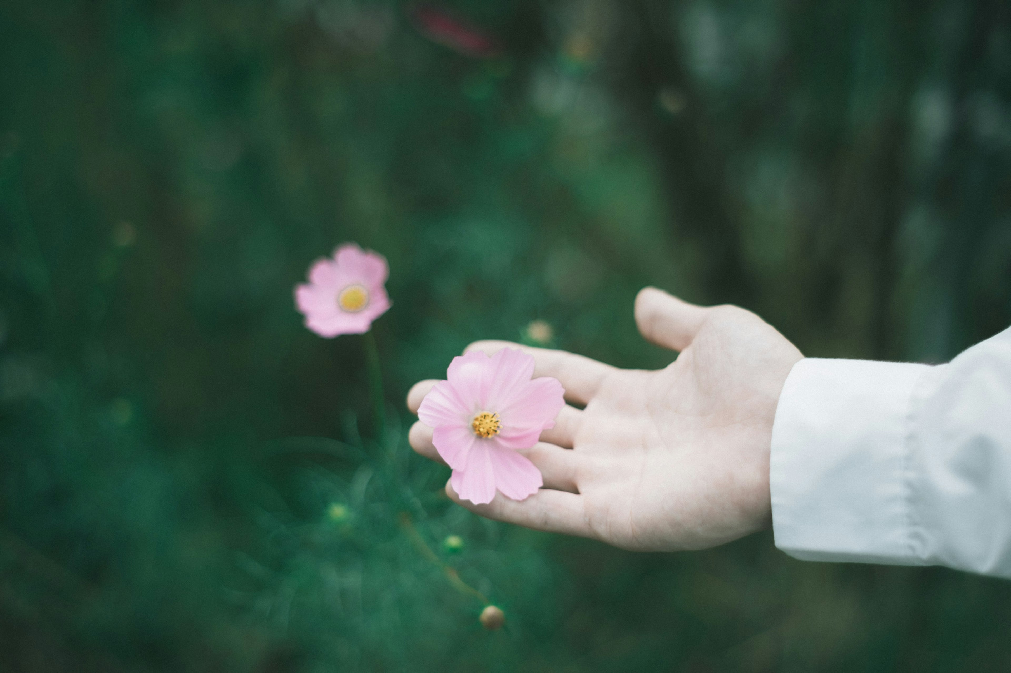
- the shirt cuff @ (844, 461) camera range: 33.6 cm
